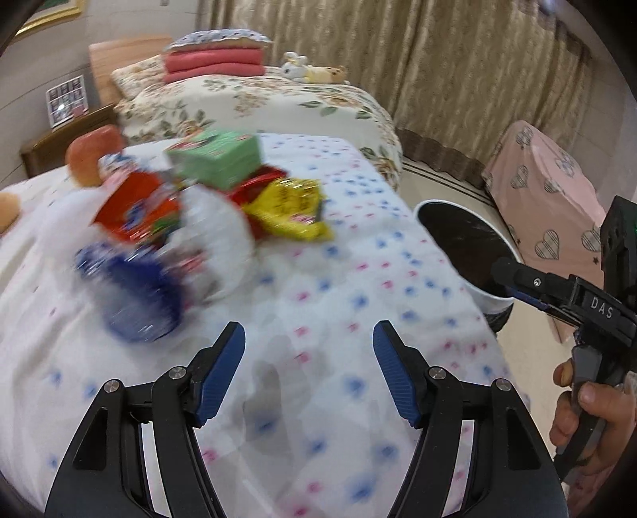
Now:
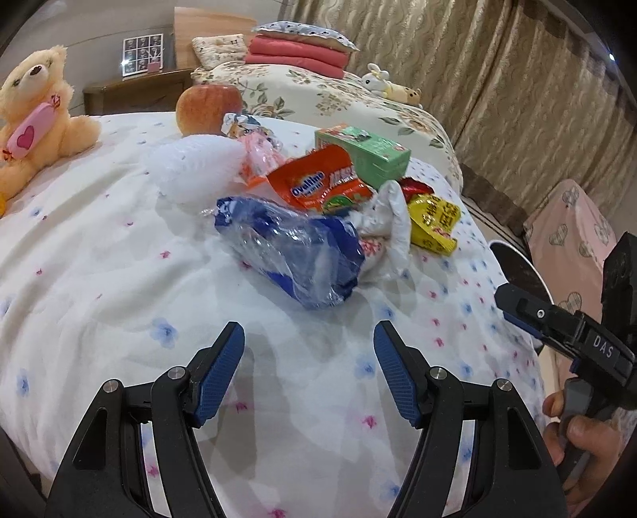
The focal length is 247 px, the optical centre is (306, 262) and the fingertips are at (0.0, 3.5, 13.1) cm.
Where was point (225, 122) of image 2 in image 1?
[100, 167]
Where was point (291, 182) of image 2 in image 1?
[118, 221]
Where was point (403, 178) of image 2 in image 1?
[257, 168]
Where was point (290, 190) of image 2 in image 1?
[120, 229]
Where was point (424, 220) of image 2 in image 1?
[278, 209]
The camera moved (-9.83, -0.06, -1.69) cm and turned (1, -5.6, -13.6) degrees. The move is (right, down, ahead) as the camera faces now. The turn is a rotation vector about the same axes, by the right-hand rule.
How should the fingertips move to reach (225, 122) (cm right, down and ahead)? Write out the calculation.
Same point in image 1: (100, 167)
Lens distortion: too large to triangulate
Depth ≈ 24.0 cm
Right of the camera ≈ -9.4 cm
Down from the camera ≈ -16.1 cm
From the fingertips = (right, down, depth) − fingertips = (-9.4, -16.1, 24.0) − (0.0, 3.5, 13.1) = (-9.4, -19.6, 10.9) cm
Would closing now pinch that exact spot? no
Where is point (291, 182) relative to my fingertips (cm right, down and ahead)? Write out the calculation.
Same point in image 1: (118, 221)
Lens distortion: too large to triangulate
Depth ≈ 16.1 cm
Right of the camera ≈ -1.1 cm
Down from the camera ≈ -5.4 cm
From the fingertips = (right, down, depth) − fingertips = (-1.1, -5.4, 16.1) − (0.0, 3.5, 13.1) = (-1.1, -8.9, 3.0) cm
Would closing now pinch that exact spot? no
